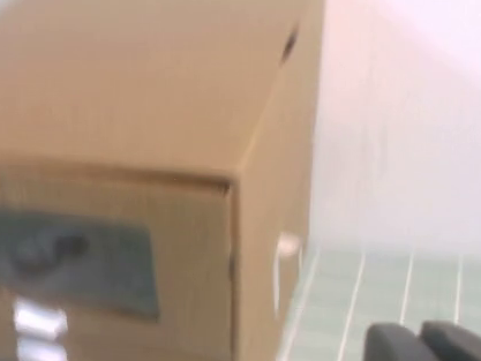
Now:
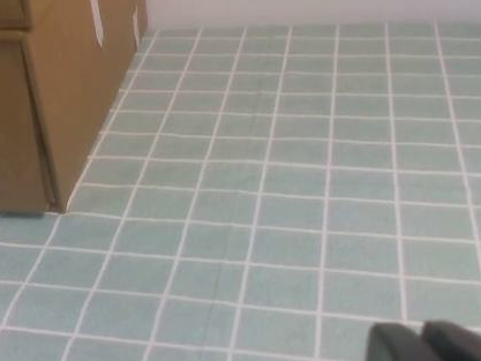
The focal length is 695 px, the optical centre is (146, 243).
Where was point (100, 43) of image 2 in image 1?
[276, 310]
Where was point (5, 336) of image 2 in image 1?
out of view
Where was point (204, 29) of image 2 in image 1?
[367, 257]
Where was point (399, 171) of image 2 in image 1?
out of view
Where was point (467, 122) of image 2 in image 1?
out of view
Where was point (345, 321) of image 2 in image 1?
out of view
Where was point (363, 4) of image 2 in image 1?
out of view
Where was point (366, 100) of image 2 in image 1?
out of view
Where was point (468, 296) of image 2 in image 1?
out of view
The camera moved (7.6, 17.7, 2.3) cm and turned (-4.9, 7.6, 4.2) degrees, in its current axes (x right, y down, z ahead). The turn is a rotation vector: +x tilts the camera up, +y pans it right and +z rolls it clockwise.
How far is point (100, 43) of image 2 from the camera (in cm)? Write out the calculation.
Same point in image 1: (276, 310)
Lens distortion: small
With the camera's turn undone = (276, 310) rotated by (4.9, -7.6, -4.2) degrees = (184, 244)
Disparity in y = 244 − 43 = 201 px
Pixels from centre = 244 − 243 = 1 px
Depth = (focal length × move down − pixels from centre × move ahead) / disparity = (695 × 17.7 − 1 × 2.3) / 201 = (12301.5 − 2.3) / 201 = 12299.2 / 201 = 61.2 cm
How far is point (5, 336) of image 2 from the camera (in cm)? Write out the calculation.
Same point in image 1: out of view, so can't triangulate
Estimated depth ≈ 44.2 cm
